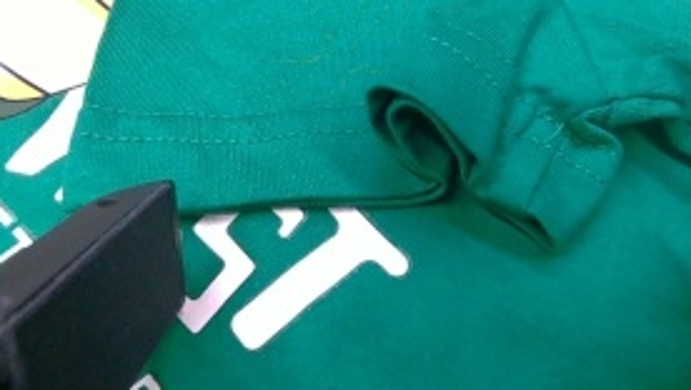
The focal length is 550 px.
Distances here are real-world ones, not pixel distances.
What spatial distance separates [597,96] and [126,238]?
0.078m

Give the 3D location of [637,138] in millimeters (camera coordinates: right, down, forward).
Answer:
(51, -10, 91)

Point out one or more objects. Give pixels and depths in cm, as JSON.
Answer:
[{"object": "folded sleeve hem", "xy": [537, 173], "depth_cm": 8.7}]

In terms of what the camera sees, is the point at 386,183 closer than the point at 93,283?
No

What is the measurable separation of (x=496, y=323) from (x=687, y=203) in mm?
38

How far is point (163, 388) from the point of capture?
83 millimetres

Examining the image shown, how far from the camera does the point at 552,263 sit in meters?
0.084

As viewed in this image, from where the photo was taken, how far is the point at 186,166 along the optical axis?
95mm

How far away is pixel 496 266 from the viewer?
85 mm

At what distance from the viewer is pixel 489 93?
0.303 feet

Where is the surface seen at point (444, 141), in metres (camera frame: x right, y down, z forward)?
(0.017, -0.009, 0.092)

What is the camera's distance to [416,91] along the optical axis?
9.1 centimetres

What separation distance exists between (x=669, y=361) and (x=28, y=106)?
117mm

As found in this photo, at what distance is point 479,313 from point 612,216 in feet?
0.091

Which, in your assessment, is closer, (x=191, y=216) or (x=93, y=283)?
(x=93, y=283)

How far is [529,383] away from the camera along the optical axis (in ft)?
0.259

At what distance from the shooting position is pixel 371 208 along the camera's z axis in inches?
3.59

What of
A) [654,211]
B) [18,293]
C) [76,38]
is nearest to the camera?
[18,293]
